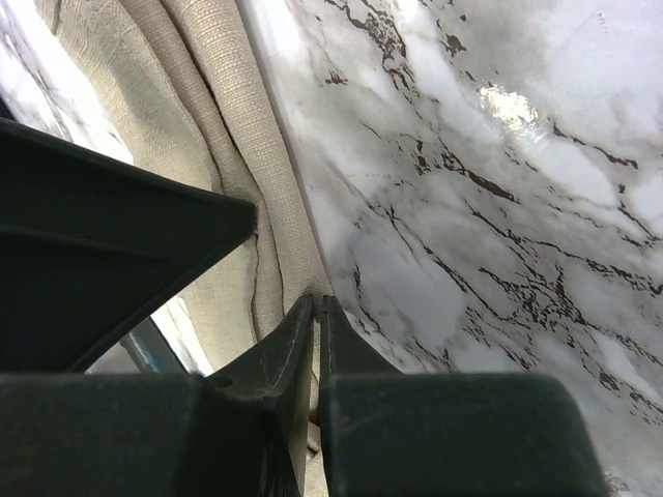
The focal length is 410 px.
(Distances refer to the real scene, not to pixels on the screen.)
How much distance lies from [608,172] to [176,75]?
13.0 centimetres

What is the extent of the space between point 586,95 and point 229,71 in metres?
0.099

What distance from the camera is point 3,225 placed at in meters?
0.091

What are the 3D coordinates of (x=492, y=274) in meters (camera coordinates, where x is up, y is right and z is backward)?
(-0.006, 0.041, -0.105)

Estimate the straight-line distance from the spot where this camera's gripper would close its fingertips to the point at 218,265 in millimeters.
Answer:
47

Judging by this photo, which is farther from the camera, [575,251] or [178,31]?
[178,31]

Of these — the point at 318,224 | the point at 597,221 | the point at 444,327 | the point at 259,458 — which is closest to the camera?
the point at 259,458

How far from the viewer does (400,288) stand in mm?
130

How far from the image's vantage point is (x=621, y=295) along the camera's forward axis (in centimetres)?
8.6

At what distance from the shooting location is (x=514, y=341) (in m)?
0.109

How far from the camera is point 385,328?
0.142 meters

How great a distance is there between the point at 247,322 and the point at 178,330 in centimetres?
15.5

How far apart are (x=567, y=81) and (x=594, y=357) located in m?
0.063

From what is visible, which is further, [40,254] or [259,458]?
[40,254]

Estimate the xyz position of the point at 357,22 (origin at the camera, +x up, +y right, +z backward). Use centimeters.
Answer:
(5.8, 0.6, -10.2)

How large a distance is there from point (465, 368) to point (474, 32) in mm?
92

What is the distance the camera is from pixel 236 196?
0.481 ft

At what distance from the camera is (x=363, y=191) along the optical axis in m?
0.124

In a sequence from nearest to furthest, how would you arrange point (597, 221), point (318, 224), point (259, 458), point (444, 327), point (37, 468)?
point (37, 468), point (259, 458), point (597, 221), point (444, 327), point (318, 224)

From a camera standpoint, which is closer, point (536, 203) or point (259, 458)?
point (259, 458)

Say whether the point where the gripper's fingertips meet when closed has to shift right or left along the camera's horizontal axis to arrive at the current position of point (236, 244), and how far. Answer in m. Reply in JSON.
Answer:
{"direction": "left", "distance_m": 0.027}

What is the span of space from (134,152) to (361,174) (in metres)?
0.105

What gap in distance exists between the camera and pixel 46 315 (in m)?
0.100

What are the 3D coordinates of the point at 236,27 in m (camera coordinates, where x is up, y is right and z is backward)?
(0.069, -0.030, -0.125)

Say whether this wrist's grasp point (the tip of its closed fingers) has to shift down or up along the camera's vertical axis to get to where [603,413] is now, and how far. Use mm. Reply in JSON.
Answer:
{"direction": "down", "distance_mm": 21}

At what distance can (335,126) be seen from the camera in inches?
4.75

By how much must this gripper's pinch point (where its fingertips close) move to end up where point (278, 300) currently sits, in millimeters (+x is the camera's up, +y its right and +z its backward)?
(0, -16, -11)
